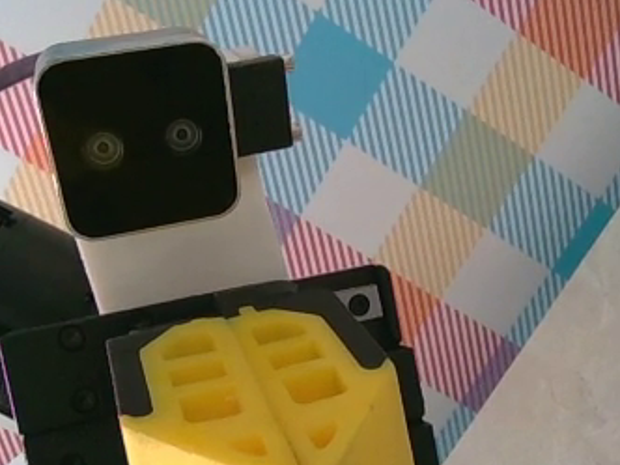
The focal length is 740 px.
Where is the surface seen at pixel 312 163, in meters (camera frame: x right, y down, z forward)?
(0.002, -0.067, 0.738)

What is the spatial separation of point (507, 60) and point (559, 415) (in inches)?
13.67

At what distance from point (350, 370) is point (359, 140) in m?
0.621

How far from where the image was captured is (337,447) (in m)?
0.110

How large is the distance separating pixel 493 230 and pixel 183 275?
63.9 centimetres

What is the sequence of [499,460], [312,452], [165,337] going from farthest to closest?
1. [499,460]
2. [165,337]
3. [312,452]

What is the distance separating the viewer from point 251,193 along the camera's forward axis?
0.181m

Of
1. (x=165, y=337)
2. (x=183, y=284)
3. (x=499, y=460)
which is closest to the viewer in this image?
(x=165, y=337)

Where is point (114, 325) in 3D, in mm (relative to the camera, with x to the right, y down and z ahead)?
(-46, 22, 170)

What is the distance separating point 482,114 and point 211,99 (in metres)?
0.625

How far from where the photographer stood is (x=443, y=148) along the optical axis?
754 mm

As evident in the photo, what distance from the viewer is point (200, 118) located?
0.168m

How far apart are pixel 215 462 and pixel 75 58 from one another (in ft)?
0.300

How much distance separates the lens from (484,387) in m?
0.808

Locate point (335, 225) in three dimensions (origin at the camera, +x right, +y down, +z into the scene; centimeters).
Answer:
(2.5, -0.6, 75.2)

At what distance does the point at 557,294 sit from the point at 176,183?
0.702m

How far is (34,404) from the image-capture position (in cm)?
16.4

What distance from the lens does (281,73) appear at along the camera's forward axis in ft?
0.597

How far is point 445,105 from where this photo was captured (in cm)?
74.7

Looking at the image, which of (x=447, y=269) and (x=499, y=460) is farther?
(x=447, y=269)

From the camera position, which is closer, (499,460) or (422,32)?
(499,460)

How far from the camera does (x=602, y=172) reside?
784mm

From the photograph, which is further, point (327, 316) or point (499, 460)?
point (499, 460)
